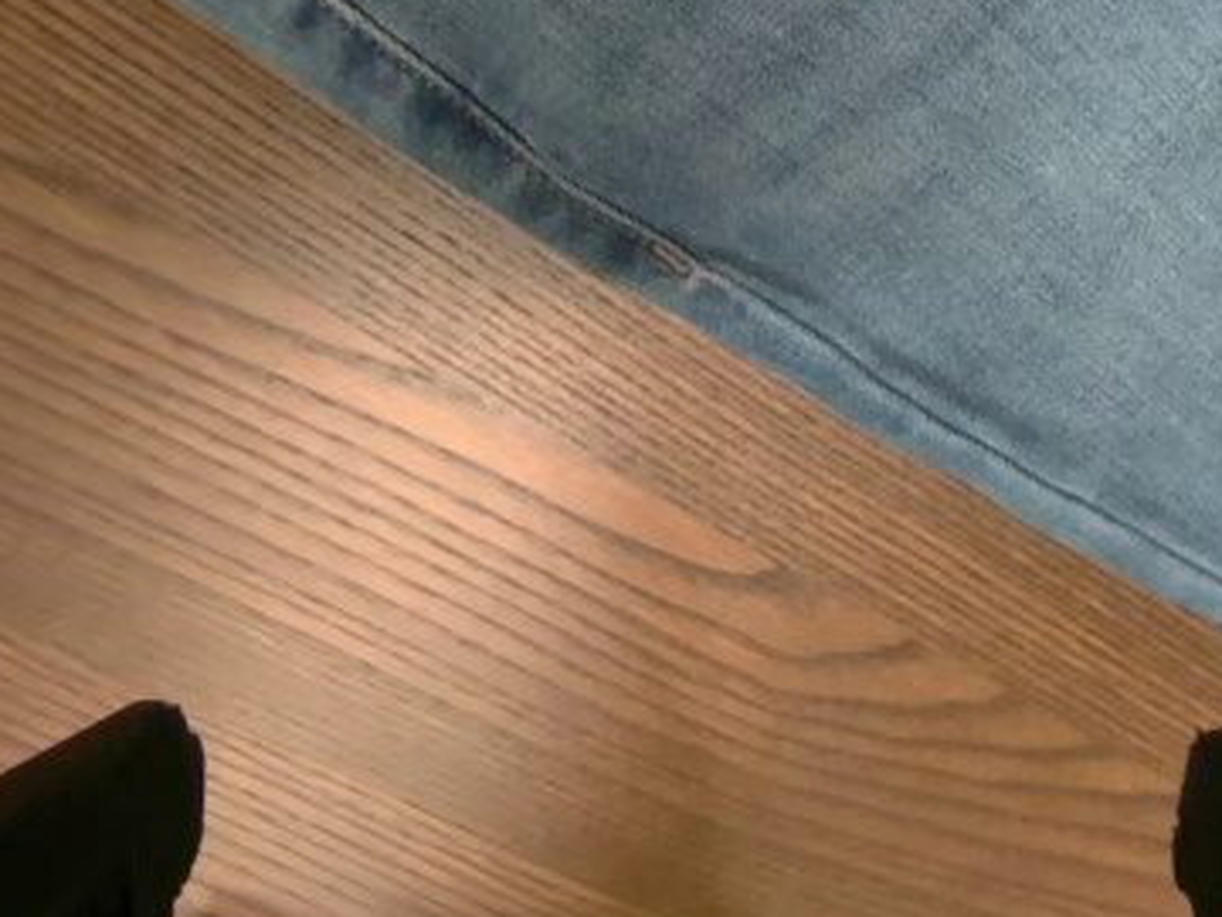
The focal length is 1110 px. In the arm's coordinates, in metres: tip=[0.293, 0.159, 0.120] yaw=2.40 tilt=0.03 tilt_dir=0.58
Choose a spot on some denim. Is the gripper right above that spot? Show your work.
Denim: at (1159, 106)
Where the gripper would land: (702, 232)
Error right in the picture ≈ 0.083 m
Error up in the picture ≈ 0.025 m
Picture right, in the arm's axes = (cos(yaw), sin(yaw)) = (cos(2.40), sin(2.40)) = (-0.737, 0.675)
Picture up, in the arm's axes = (-sin(yaw), cos(yaw)) = (-0.675, -0.737)
Move = error right × picture right + error up × picture up = 0.083 × (-0.737, 0.675) + 0.025 × (-0.675, -0.737) = (-0.078, 0.038) m
Target = tip + move = (0.293, 0.159) + (-0.078, 0.038) = (0.215, 0.197) m
Distance to move = √((-0.078)² + 0.038²) = 0.087 m
Lined up (within 0.02 m)? 0.087 ≥ 0.02, so no
